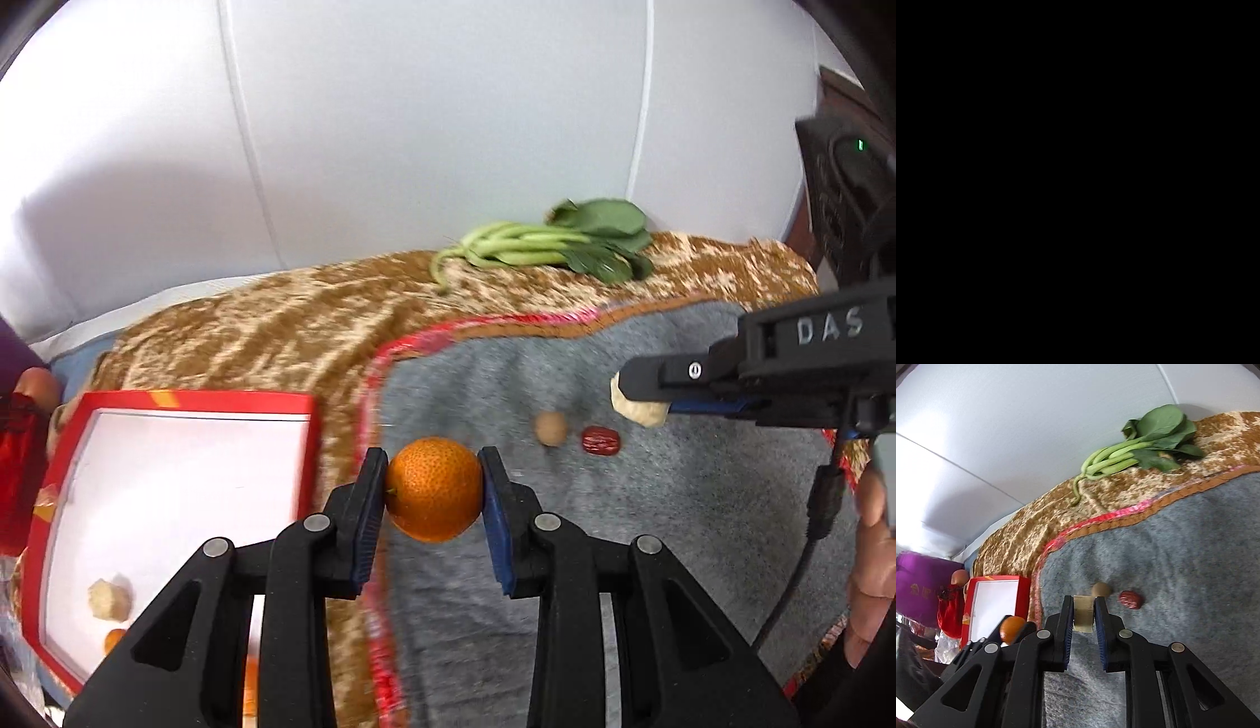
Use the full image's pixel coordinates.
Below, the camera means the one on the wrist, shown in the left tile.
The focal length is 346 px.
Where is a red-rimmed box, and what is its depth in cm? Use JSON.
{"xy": [196, 401], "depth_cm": 21.4}
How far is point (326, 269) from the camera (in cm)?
33.6
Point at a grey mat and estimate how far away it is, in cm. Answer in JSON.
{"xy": [691, 504], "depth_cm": 16.6}
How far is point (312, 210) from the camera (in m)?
0.30
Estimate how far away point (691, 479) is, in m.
0.18
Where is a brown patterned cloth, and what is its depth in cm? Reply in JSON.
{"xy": [269, 337], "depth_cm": 26.7}
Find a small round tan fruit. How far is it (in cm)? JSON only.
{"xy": [550, 428], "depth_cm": 19.9}
